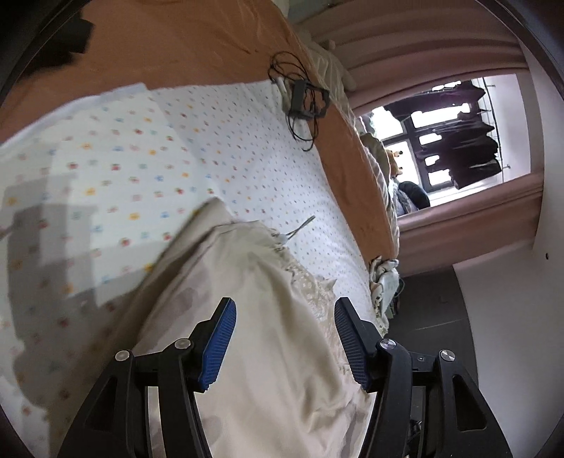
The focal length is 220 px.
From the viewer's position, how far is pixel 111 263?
0.126 m

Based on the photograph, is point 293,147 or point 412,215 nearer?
point 293,147

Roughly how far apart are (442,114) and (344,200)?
1.970m

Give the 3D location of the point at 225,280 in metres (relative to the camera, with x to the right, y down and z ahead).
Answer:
(-0.059, 0.037, 0.209)

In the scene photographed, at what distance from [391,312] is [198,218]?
190.6 cm

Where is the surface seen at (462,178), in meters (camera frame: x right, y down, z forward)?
(1.711, -0.624, 1.486)

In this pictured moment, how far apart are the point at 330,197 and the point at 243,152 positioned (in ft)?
1.386

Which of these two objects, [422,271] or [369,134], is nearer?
[369,134]

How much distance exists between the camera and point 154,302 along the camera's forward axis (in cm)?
15.0

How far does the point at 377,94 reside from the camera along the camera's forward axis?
1031 millimetres

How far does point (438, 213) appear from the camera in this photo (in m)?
1.366

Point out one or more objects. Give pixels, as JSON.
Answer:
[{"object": "large garment", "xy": [267, 352]}]

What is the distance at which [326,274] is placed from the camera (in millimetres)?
490

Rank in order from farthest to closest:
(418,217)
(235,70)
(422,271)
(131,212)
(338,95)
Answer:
(422,271) → (418,217) → (338,95) → (235,70) → (131,212)

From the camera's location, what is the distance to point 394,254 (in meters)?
1.039

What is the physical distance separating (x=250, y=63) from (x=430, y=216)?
161.5 cm

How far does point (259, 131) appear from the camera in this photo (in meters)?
0.406

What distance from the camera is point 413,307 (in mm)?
1668
